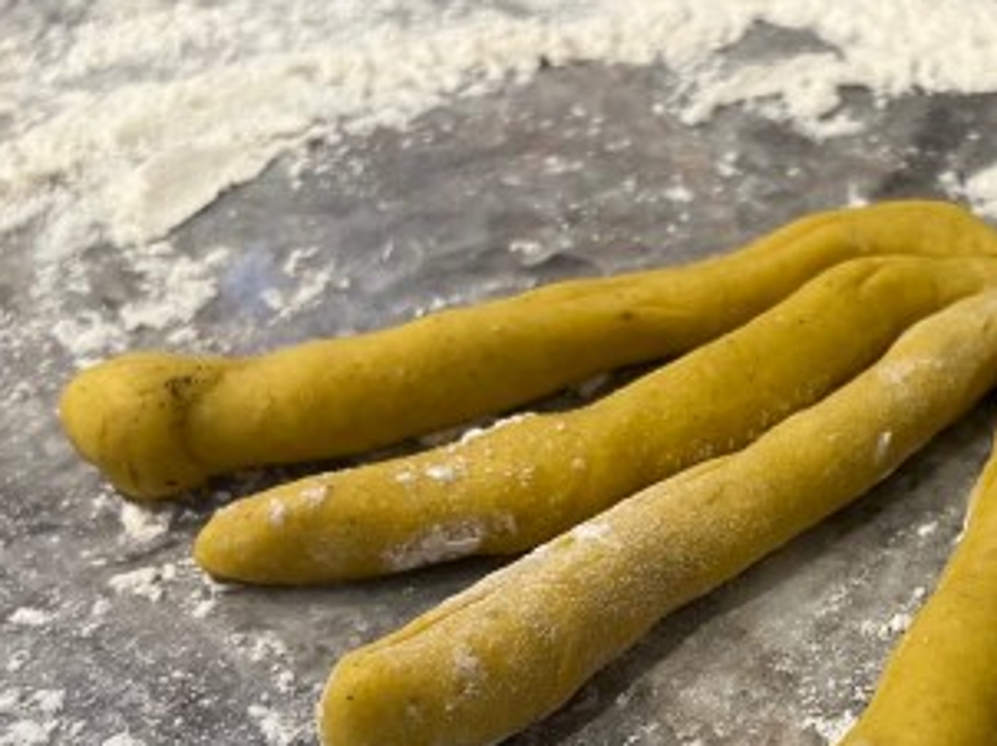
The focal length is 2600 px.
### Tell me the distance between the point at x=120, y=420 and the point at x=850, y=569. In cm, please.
8.4

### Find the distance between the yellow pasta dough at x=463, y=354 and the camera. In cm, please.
30.5

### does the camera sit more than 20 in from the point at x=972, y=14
no

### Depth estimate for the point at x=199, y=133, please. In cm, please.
36.1

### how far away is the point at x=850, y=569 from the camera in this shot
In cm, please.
30.0

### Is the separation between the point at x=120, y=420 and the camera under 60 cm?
yes

